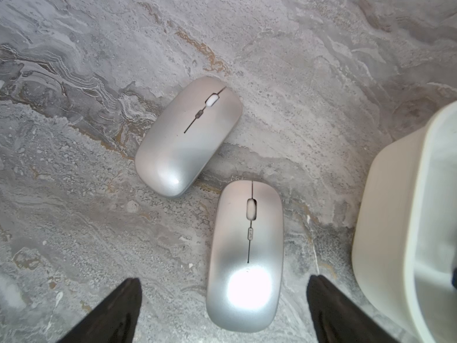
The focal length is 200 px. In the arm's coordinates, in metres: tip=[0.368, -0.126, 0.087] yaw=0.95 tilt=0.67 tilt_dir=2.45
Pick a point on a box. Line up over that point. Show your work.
Box: pixel (388, 235)
Spot straight below the gripper: (220, 259)
Offset right in the image ≈ 0.102 m
Offset up in the image ≈ 0.019 m
Image right, in the arm's axes = (cos(yaw), sin(yaw)) = (cos(0.95), sin(0.95)) = (0.582, 0.813)
Image up, in the arm's axes = (-sin(yaw), cos(yaw)) = (-0.813, 0.582)
Move = offset right × image right + offset up × image up = 0.102 × (0.582, 0.813) + 0.019 × (-0.813, 0.582) = (0.044, 0.094) m
New position = tip + move = (0.368, -0.126) + (0.044, 0.094) = (0.412, -0.032) m
Distance to move = √(0.044² + 0.094²) = 0.104 m
Lined up before the move (within 0.02 m)? 0.104 ≥ 0.02, so no
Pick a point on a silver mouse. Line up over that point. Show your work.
Silver mouse: pixel (246, 253)
Spot straight below the gripper: (220, 259)
Offset right in the image ≈ 0.019 m
Offset up in the image ≈ 0.004 m
Image right, in the arm's axes = (cos(yaw), sin(yaw)) = (cos(0.95), sin(0.95)) = (0.582, 0.813)
Image up, in the arm's axes = (-sin(yaw), cos(yaw)) = (-0.813, 0.582)
Move = offset right × image right + offset up × image up = 0.019 × (0.582, 0.813) + 0.004 × (-0.813, 0.582) = (0.008, 0.018) m
New position = tip + move = (0.368, -0.126) + (0.008, 0.018) = (0.376, -0.108) m
Distance to move = √(0.008² + 0.018²) = 0.01970 m
Lined up before the move (within 0.02 m)? 0.01970 < 0.02, so yes
